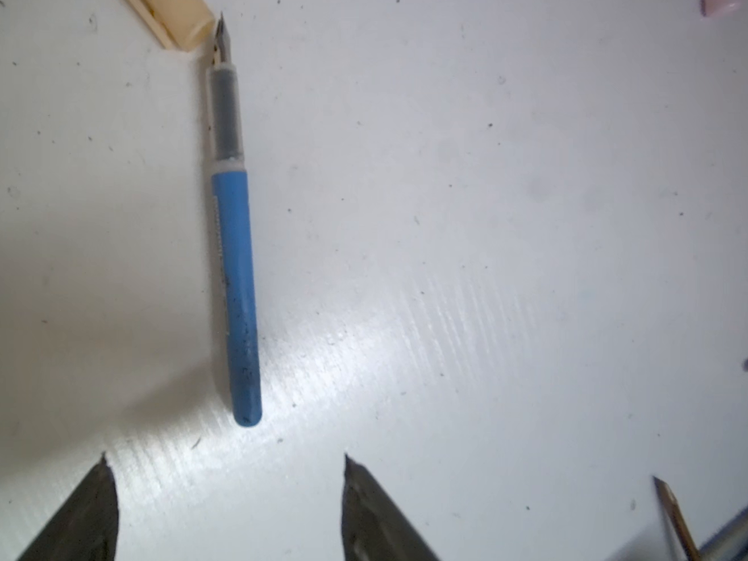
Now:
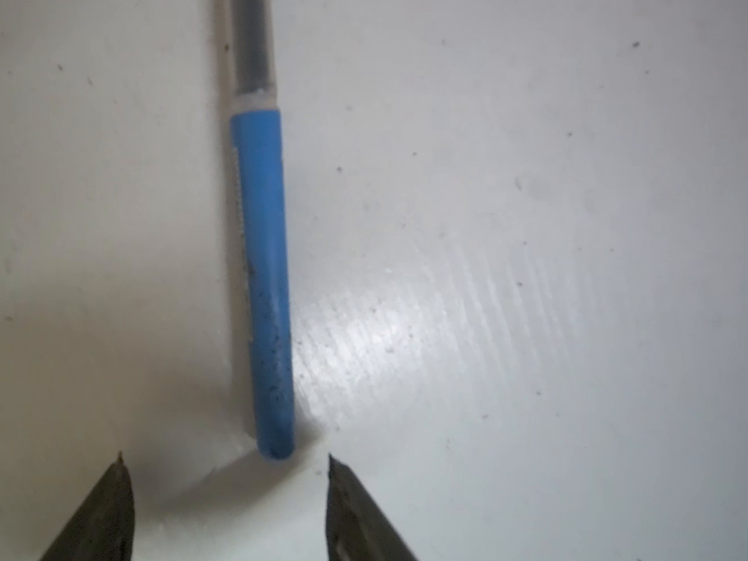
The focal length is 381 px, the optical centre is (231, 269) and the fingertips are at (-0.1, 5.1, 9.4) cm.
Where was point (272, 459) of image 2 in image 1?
[244, 425]
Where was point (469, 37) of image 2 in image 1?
[377, 119]
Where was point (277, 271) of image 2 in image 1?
[246, 284]
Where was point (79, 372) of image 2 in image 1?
[96, 359]
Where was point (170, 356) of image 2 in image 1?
[165, 346]
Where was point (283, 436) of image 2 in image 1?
[253, 407]
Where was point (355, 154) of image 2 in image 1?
[300, 199]
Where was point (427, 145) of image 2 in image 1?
[352, 192]
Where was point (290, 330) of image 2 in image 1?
[256, 327]
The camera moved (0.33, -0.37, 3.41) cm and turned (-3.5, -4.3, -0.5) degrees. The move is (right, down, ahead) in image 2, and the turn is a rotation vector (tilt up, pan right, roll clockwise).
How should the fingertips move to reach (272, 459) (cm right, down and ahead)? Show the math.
In image 1: (244, 425)
Lens distortion: small
Without the rotation = (244, 425) rotated by (3.5, 4.3, 0.5) degrees = (271, 399)
Parallax in y = 399 - 459 = -60 px
Pixels from centre = 399 - 269 = 130 px
Depth = (focal length * move down - pixels from centre * move ahead) / parallax = (381 * (-0.37) - 130 * 3.41) / (-60) = (-140.97 - 443.3) / (-60) = -584.27 / (-60) = 9.7 cm
Right of the camera ~ 1.1 cm
Down from the camera ~ 4.5 cm
Offset = (right, down, depth) - fingertips = (1.1, 4.5, 9.7) - (-0.1, 5.1, 9.4) = (1.2, -0.6, 0.3) cm
Between the fingers? maybe
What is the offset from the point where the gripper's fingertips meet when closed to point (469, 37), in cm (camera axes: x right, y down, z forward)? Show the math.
In image 1: (377, 119)
Lens distortion: small
Without the rotation = (377, 119) rotated by (3.5, 4.3, 0.5) degrees = (417, 87)
Parallax in x = 417 - 469 = -52 px
Pixels from centre = 417 - 231 = 186 px
Depth = (focal length * move right - pixels from centre * move ahead) / parallax = (381 * 0.33 - 186 * 3.41) / (-52) = (125.73 - 634.26) / (-52) = -508.53 / (-52) = 9.8 cm
Right of the camera ~ 6.1 cm
Down from the camera ~ -5.6 cm
Offset = (right, down, depth) - fingertips = (6.1, -5.6, 9.8) - (-0.1, 5.1, 9.4) = (6.2, -10.7, 0.4) cm
Between the fingers? no
